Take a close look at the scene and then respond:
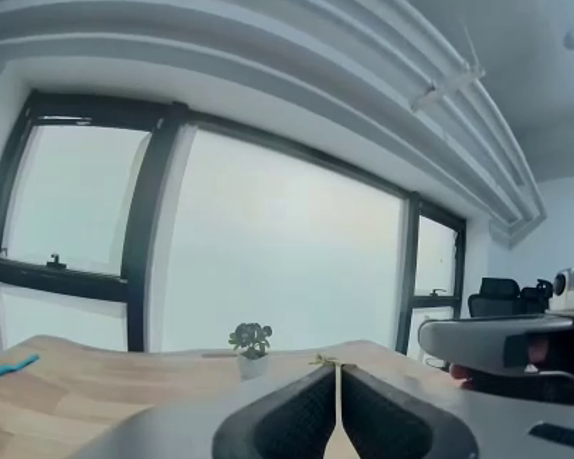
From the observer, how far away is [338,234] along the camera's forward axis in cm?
132.8

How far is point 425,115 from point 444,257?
1.359 metres

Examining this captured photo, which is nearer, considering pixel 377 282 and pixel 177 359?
pixel 177 359

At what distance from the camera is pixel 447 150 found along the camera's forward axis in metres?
1.241

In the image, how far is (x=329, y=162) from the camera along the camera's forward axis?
1290 mm

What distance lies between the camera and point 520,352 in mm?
55

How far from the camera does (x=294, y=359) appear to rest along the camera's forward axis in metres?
0.664

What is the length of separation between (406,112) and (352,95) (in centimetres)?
33.4

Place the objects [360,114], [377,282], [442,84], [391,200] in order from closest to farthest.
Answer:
[442,84] → [360,114] → [377,282] → [391,200]

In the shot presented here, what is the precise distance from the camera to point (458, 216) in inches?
68.61

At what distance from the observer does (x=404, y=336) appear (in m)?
1.317

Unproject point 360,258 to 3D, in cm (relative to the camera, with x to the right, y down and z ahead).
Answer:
(49.4, 19.1, 136.8)

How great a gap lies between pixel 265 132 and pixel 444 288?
200.4 cm

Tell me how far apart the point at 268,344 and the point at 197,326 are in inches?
23.39

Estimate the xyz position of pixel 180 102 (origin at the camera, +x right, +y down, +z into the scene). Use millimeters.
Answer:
(-537, -628, 991)

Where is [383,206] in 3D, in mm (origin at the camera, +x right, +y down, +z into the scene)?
(712, -193, 1499)

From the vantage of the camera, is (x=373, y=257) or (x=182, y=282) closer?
(x=182, y=282)

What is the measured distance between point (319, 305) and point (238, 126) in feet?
3.614

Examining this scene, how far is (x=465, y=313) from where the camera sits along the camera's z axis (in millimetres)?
1547

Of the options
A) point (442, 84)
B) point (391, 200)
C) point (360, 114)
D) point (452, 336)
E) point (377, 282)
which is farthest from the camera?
point (391, 200)

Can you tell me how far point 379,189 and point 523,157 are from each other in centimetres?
115.0

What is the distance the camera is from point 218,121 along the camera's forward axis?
3.568 ft
